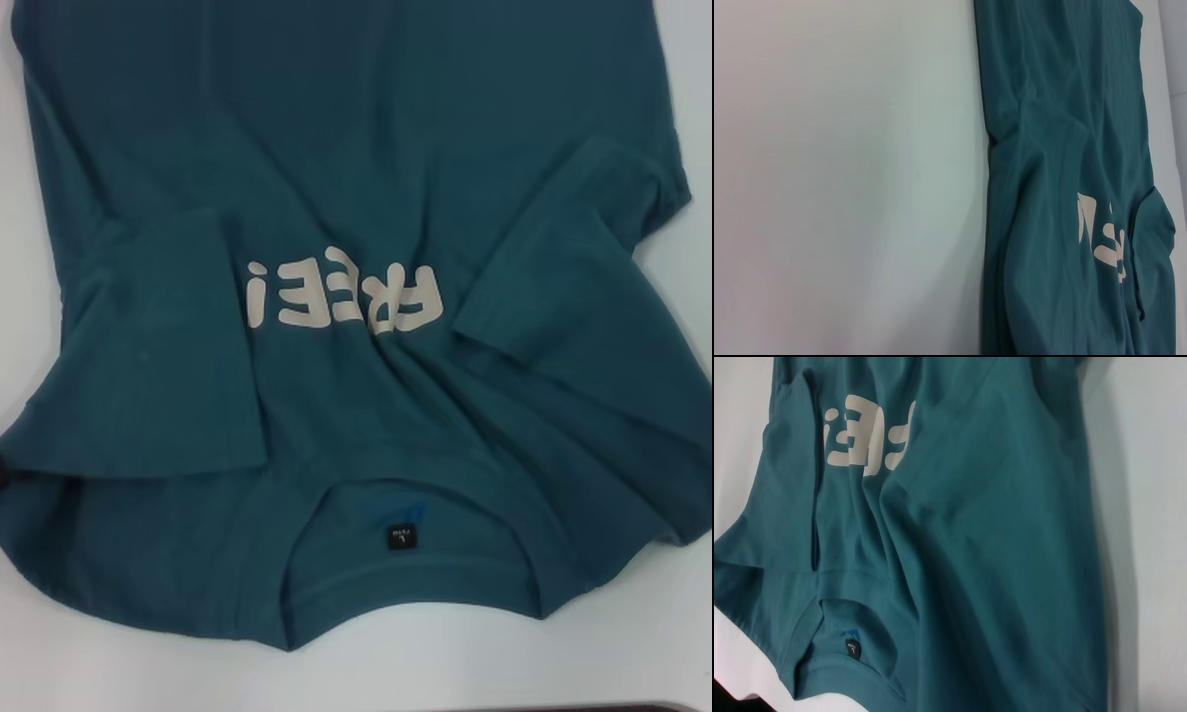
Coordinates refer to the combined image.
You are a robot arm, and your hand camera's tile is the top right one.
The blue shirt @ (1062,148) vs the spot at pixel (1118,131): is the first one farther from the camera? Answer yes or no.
no

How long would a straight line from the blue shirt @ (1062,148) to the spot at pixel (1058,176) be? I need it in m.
0.021

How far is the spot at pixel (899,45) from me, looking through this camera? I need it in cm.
20.0

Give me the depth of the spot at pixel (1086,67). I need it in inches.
17.8

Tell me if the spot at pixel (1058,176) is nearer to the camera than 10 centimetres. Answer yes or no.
no

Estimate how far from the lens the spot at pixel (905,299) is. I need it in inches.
6.9

